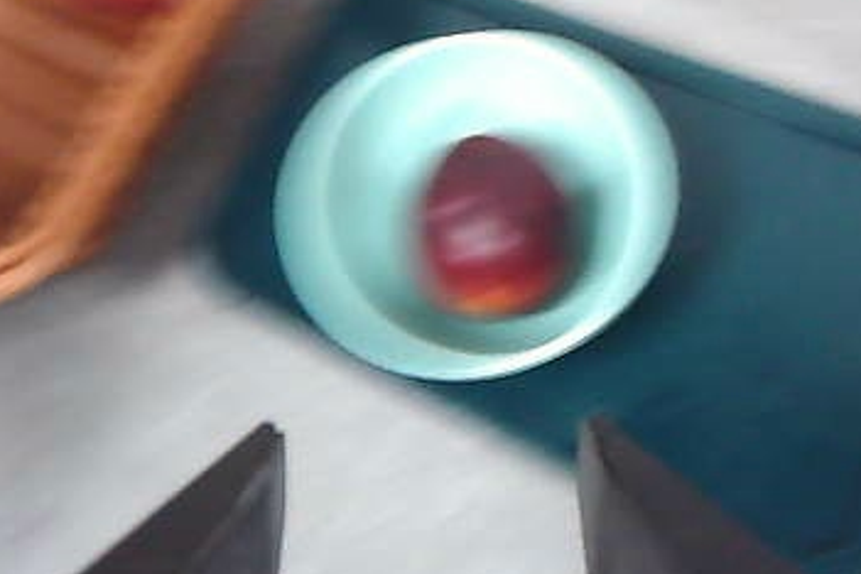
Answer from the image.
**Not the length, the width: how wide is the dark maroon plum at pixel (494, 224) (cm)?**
It's about 4.8 centimetres across.

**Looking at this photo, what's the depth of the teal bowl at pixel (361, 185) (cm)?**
That's 39.0 centimetres.

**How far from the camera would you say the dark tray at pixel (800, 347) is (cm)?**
Close to 37.3 centimetres.

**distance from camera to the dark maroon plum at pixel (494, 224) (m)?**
The dark maroon plum at pixel (494, 224) sits about 0.351 metres away.

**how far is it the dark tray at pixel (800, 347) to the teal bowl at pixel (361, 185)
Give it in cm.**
Best guess: 16.0 centimetres.

